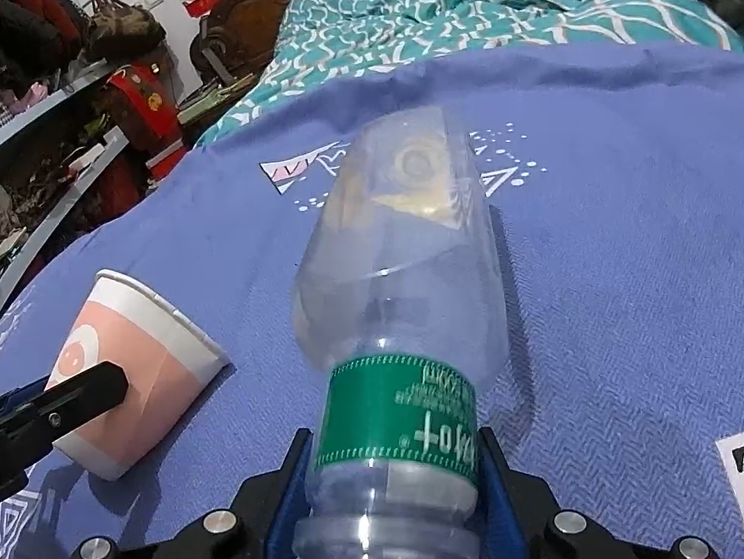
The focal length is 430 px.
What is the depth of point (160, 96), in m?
1.524
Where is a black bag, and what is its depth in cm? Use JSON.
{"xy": [124, 32], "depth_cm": 118.9}
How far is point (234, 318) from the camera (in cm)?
21.9
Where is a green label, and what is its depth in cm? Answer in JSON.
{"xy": [391, 406], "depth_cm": 9.1}
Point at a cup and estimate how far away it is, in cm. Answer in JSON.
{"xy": [124, 324], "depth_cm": 15.9}
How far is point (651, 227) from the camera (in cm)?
16.3
